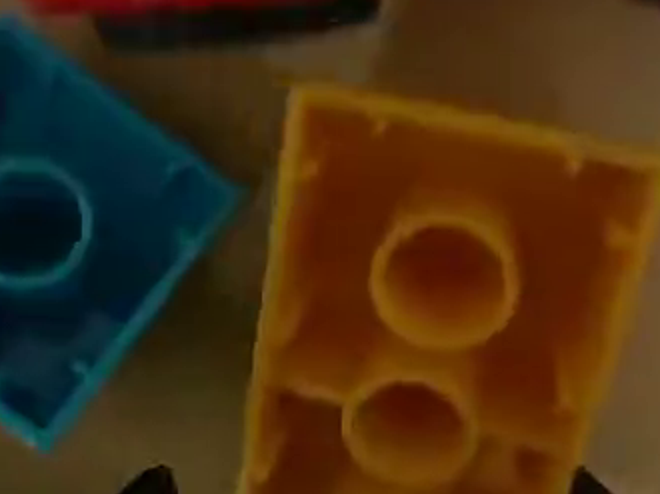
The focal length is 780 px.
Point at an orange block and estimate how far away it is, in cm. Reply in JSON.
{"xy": [409, 427], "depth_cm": 7.8}
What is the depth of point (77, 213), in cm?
8.3
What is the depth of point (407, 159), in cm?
7.3
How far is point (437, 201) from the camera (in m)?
0.071
